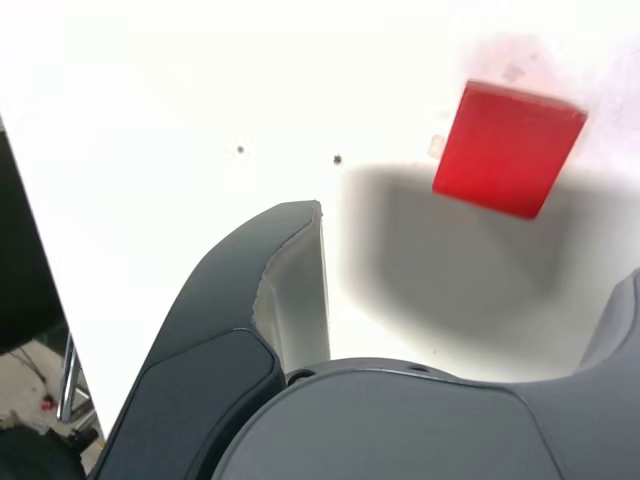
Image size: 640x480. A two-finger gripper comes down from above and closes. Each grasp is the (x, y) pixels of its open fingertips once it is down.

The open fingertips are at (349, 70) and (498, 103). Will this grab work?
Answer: No

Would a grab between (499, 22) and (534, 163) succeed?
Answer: No

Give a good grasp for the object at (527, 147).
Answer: [[424, 127], [581, 169]]

